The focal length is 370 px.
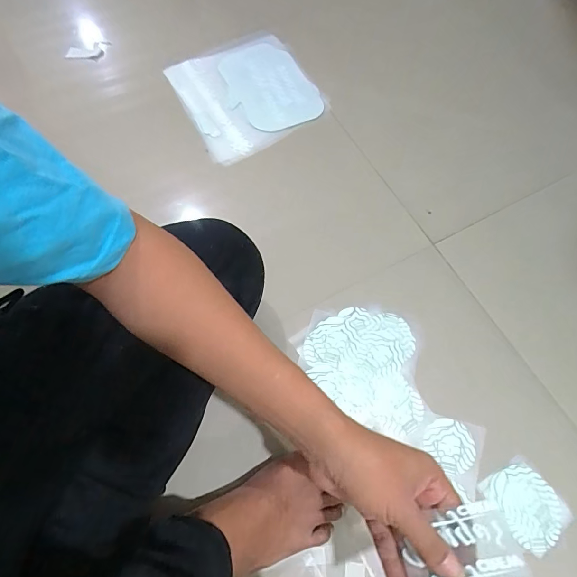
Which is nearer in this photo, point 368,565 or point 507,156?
point 368,565

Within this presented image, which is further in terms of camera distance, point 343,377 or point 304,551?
point 343,377

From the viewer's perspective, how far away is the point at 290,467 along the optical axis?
428 millimetres

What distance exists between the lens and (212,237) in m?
0.46

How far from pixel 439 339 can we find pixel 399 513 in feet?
0.99

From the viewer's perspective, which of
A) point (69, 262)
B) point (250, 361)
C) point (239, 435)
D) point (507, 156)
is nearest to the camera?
point (69, 262)

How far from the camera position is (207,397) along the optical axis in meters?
0.43

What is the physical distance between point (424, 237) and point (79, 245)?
0.49m

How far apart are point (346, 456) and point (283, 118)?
0.60 metres

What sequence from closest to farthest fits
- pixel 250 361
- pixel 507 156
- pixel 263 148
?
pixel 250 361 → pixel 263 148 → pixel 507 156

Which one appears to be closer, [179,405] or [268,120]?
[179,405]

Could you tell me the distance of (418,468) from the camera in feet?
0.98

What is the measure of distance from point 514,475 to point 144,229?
527 mm

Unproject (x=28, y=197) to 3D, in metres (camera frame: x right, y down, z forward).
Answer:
(-0.165, -0.058, 0.232)

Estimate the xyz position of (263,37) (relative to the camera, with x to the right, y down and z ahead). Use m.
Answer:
(-0.056, -0.558, 0.814)

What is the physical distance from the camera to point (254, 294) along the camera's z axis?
0.47m

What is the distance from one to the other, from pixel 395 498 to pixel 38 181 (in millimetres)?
339

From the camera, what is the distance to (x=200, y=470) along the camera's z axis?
467mm

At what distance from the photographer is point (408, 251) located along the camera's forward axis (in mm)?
588

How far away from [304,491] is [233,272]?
0.27m

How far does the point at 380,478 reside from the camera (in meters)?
0.28

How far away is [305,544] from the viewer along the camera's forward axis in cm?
41.9

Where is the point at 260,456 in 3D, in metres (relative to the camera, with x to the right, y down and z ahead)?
(-0.037, 0.219, 0.476)
